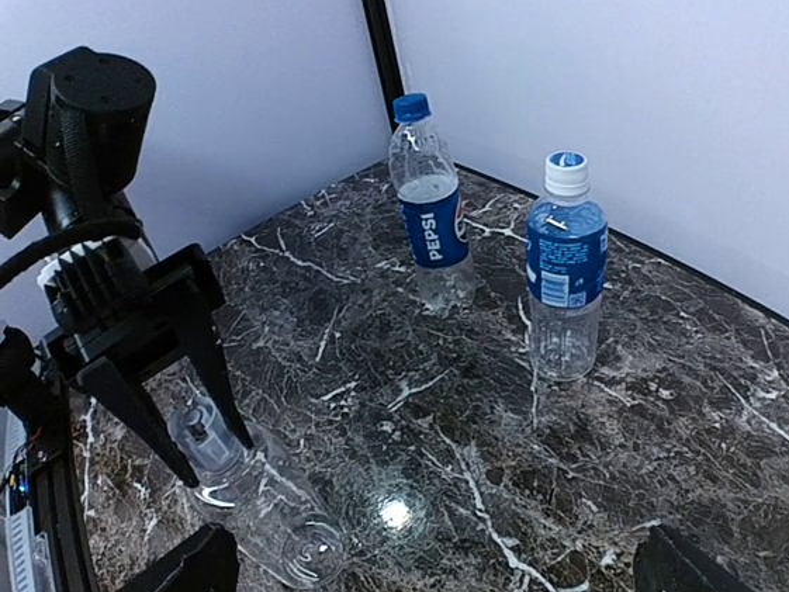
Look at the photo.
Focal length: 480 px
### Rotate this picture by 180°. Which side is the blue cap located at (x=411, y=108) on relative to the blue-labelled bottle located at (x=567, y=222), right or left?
right

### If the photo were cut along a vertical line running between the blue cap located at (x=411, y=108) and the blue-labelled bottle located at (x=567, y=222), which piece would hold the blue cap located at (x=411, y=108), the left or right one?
left

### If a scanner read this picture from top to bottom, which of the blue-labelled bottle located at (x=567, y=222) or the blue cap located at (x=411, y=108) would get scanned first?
the blue cap

